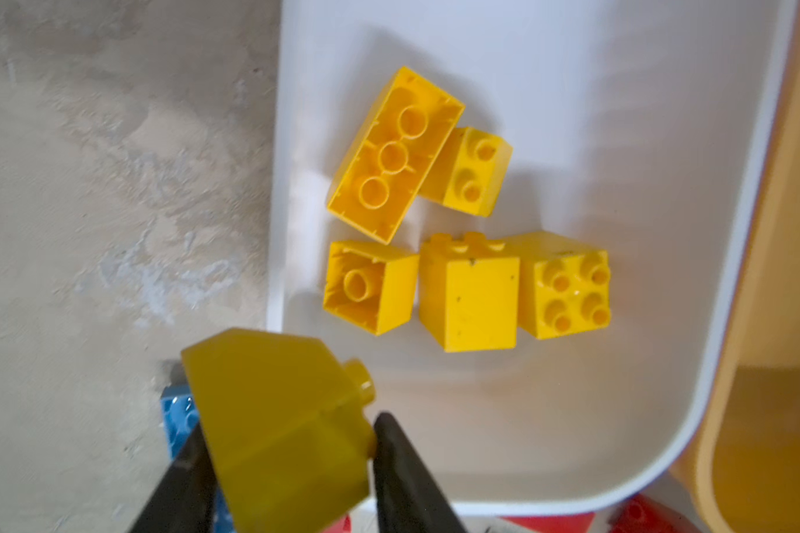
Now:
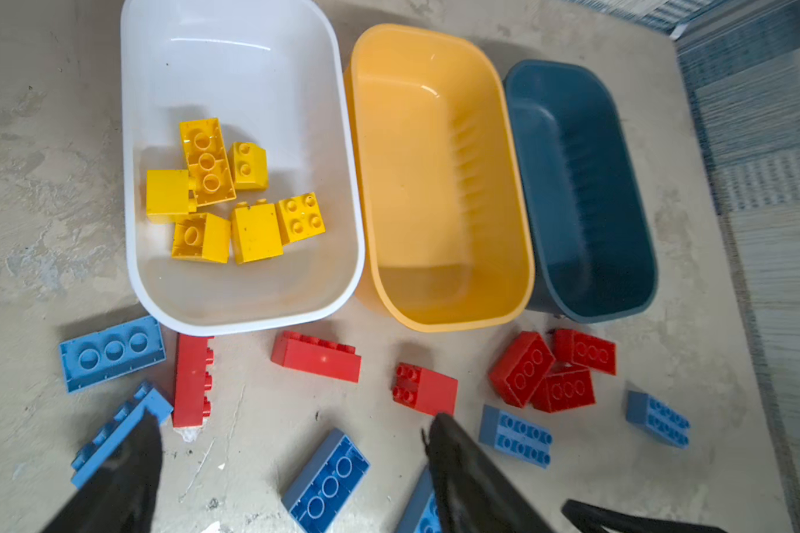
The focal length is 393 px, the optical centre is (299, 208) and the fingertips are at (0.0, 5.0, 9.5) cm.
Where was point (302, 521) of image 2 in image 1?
out of view
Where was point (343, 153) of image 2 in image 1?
[726, 187]
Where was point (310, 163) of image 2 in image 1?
[591, 164]
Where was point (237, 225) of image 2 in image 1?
[442, 287]
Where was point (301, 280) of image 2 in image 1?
[523, 388]
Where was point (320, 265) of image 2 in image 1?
[579, 383]
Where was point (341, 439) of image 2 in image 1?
out of view
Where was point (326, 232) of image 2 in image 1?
[606, 326]
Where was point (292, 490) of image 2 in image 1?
out of view
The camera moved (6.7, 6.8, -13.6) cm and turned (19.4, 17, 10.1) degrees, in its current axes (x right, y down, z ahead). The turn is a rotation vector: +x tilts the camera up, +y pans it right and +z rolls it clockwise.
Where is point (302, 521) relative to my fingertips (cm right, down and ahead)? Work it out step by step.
Same point in image 1: out of view, so can't triangulate
Depth by eye: about 28.2 cm
Right of the camera: about 0.2 cm
Down from the camera: about 21.1 cm
From the fingertips = (right, down, depth) - fingertips = (0.2, 21.1, 28.2) - (0.0, 5.0, 9.5) = (0.2, 16.1, 18.7) cm
Is that point where the fingertips would close? no
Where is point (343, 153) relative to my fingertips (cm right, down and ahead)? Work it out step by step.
Same point in image 1: (726, 187)
Lens distortion: small
Without the rotation = (726, 187) rotated by (-19.4, -17, -10.1) degrees = (535, 261)
Parallax in x = 535 - 343 = 192 px
Pixels from centre = 535 - 299 = 236 px
Depth = (focal length * move right - pixels from centre * move ahead) / parallax = (393 * 6.7 - 236 * (-13.6)) / 192 = (2633.1 - (-3209.6)) / 192 = 5842.7 / 192 = 30.4 cm
Right of the camera: about 3.4 cm
Down from the camera: about -4.0 cm
From the fingertips = (right, down, depth) - fingertips = (3.4, -4.0, 30.4) - (0.0, 5.0, 9.5) = (3.4, -9.0, 20.9) cm
Is that point where the fingertips would close? no
